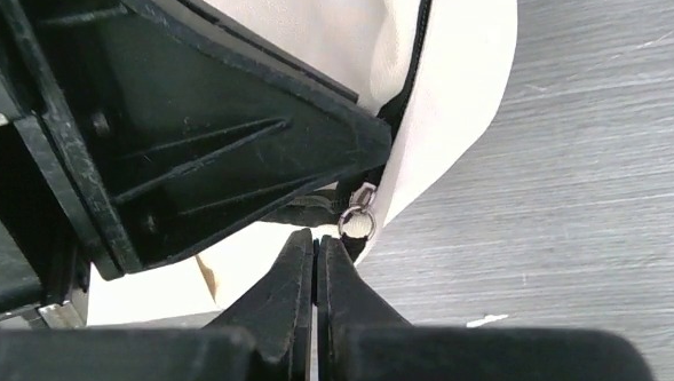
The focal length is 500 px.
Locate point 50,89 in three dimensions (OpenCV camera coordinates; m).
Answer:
(-0.058, -0.020, 0.097)

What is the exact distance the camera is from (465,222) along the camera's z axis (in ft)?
1.01

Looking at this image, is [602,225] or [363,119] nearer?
[363,119]

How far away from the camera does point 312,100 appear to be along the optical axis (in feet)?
0.43

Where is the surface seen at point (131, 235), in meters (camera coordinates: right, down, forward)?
(-0.050, 0.011, 0.120)

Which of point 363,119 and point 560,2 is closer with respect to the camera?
point 363,119

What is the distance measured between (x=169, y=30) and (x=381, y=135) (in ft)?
0.22

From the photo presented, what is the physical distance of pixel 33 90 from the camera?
0.314ft

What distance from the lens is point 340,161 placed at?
0.15 meters

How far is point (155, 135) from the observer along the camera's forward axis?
0.12m

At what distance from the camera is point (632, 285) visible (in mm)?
293

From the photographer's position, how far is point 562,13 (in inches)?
10.84

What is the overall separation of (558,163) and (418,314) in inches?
5.01

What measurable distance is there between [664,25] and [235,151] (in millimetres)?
256

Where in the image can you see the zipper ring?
(359,222)

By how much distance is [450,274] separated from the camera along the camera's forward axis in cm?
31.4

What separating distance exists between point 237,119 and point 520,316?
0.820 feet

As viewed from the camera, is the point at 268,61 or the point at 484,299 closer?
the point at 268,61
